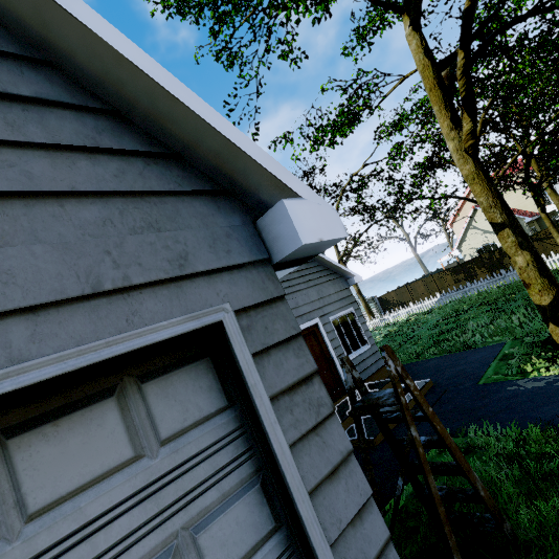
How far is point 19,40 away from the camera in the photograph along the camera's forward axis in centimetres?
163

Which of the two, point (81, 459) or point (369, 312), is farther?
point (369, 312)

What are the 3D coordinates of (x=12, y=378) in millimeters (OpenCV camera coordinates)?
(-910, 336, 1083)

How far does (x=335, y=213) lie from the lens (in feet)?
7.53

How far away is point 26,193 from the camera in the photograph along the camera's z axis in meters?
1.38

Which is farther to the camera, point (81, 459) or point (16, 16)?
point (16, 16)

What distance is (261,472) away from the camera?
167 centimetres

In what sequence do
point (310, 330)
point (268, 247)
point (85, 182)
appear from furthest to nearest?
point (310, 330) → point (268, 247) → point (85, 182)

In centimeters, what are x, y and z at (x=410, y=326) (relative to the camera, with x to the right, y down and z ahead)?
(769, 277, 2007)

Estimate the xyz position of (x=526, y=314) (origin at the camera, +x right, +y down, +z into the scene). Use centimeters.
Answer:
(808, 117, 1141)

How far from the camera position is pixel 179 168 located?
1972 millimetres

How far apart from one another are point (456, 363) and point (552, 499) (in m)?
6.57

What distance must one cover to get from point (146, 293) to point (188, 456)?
2.53 feet

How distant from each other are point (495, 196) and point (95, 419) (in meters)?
8.83

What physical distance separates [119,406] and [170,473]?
14.4 inches

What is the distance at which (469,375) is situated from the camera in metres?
8.25

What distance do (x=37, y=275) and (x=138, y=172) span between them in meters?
0.78

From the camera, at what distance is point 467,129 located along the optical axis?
7.71 metres

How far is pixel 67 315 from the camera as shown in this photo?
1.28 meters

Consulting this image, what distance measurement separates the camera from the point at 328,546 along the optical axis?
1.59 metres

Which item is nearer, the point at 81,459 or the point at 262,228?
the point at 81,459

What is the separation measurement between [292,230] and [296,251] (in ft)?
0.48

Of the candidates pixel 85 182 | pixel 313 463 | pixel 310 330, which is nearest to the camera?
pixel 85 182
